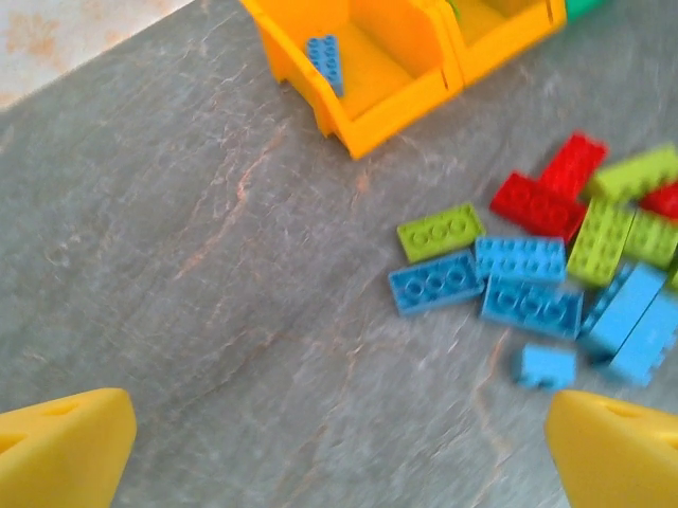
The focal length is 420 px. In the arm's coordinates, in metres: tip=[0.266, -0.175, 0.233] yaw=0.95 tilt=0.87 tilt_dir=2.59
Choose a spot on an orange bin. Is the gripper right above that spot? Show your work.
Orange bin: at (410, 53)
Where the gripper would land: (367, 427)
Gap right in the picture ≈ 0.053 m
Gap up in the picture ≈ 0.327 m
Picture right, in the arm's axes = (cos(yaw), sin(yaw)) = (cos(0.95), sin(0.95)) = (0.582, 0.813)
Picture up, in the arm's axes = (-sin(yaw), cos(yaw)) = (-0.813, 0.582)
Move = gap right × picture right + gap up × picture up = 0.053 × (0.582, 0.813) + 0.327 × (-0.813, 0.582) = (-0.235, 0.233) m
Goal = tip + move = (0.266, -0.175) + (-0.235, 0.233) = (0.031, 0.058) m
Distance to move = √((-0.235)² + 0.233²) = 0.331 m
Lined up (within 0.02 m)? 0.331 ≥ 0.02, so no
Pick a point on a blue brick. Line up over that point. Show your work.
Blue brick: at (443, 280)
Where the gripper would land: (367, 427)
Gap right in the picture ≈ 0.061 m
Gap up in the picture ≈ 0.102 m
Picture right, in the arm's axes = (cos(yaw), sin(yaw)) = (cos(0.95), sin(0.95)) = (0.582, 0.813)
Picture up, in the arm's axes = (-sin(yaw), cos(yaw)) = (-0.813, 0.582)
Move = gap right × picture right + gap up × picture up = 0.061 × (0.582, 0.813) + 0.102 × (-0.813, 0.582) = (-0.047, 0.109) m
Goal = tip + move = (0.266, -0.175) + (-0.047, 0.109) = (0.219, -0.066) m
Distance to move = √((-0.047)² + 0.109²) = 0.119 m
Already lined up (within 0.02 m)? 0.119 ≥ 0.02, so no
